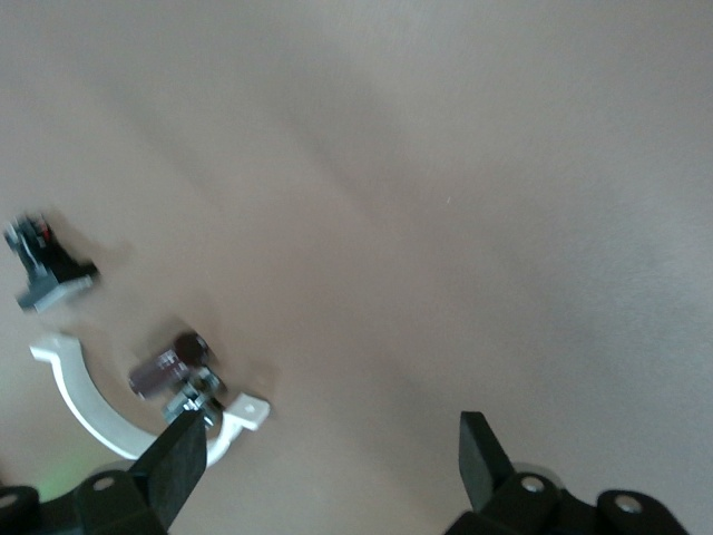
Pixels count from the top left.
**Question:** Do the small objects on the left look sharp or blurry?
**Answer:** Blurry

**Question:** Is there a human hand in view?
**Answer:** No, there is no human hand in view.

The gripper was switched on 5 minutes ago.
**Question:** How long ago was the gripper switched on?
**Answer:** 5 minutes ago

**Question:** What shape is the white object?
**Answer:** It is curved like an arc, with a flat tab at each end.

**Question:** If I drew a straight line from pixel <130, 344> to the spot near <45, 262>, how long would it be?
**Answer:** about 8.7 cm

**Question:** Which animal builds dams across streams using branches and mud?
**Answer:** A beaver

